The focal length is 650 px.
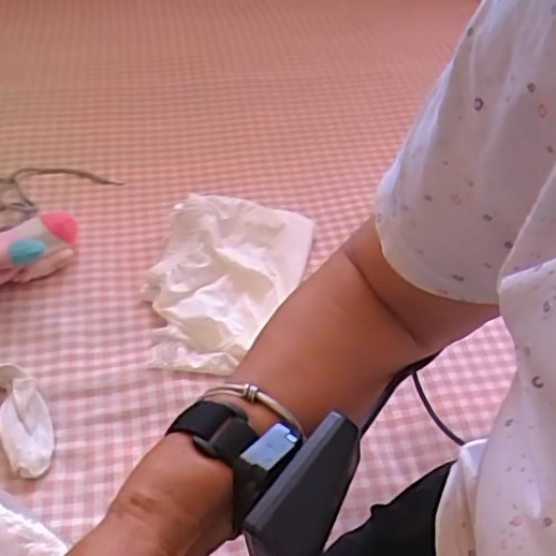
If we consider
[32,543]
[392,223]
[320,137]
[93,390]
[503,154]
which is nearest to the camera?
[503,154]

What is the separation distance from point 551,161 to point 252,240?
0.526m

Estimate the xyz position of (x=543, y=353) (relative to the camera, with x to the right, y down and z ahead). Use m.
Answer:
(0.083, 0.023, 0.205)

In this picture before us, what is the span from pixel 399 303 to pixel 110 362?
0.360m

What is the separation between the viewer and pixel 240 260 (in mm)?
704

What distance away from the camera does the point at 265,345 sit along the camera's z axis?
1.136 ft

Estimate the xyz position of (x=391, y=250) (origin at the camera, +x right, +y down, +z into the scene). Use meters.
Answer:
(0.054, -0.013, 0.316)

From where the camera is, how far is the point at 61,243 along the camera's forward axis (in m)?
0.690

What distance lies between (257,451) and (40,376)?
384mm

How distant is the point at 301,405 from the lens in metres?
0.335

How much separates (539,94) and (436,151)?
6.0 cm

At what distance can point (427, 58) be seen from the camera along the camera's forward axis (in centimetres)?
107.1

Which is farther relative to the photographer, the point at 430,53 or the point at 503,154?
the point at 430,53

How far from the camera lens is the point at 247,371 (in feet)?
1.098

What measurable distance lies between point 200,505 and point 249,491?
2.3 cm

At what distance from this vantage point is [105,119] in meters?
0.962

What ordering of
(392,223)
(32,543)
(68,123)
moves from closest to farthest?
(392,223) < (32,543) < (68,123)

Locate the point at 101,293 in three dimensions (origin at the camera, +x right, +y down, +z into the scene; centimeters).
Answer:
(-18.8, 1.7, 69.3)

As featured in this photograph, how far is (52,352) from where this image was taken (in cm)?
62.9

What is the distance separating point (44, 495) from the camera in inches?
20.96

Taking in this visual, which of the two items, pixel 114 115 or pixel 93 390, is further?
pixel 114 115

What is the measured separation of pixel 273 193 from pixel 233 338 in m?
0.498

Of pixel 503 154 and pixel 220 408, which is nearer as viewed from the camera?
pixel 503 154
